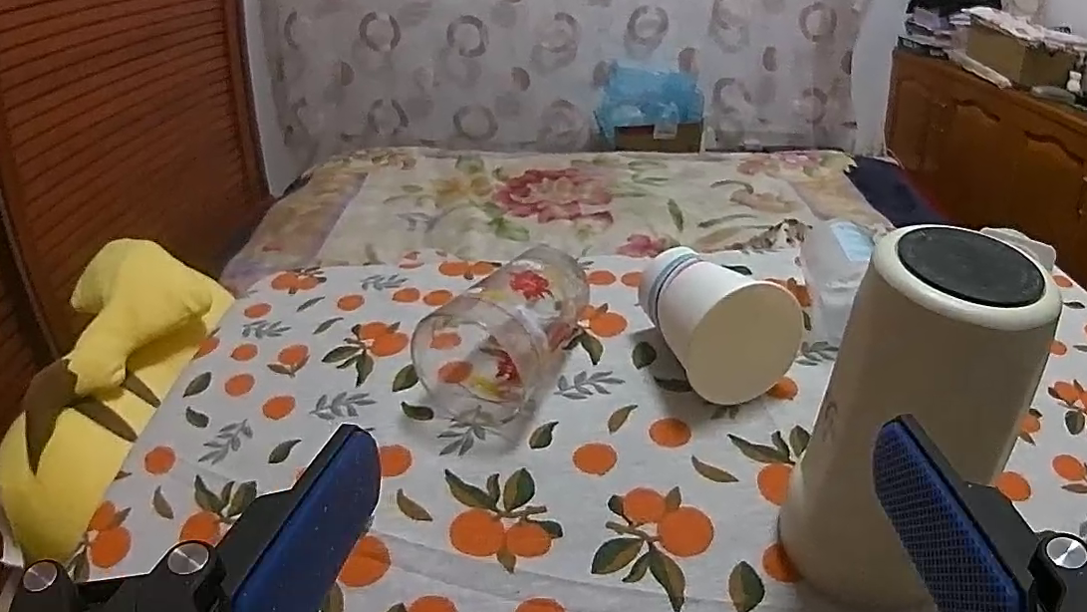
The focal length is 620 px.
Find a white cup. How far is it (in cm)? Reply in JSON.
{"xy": [720, 323], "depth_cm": 29.7}
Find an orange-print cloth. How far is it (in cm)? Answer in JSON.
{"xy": [581, 573], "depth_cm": 22.4}
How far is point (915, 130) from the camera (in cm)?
212.9
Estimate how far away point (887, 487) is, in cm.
10.3
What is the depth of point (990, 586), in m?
0.063
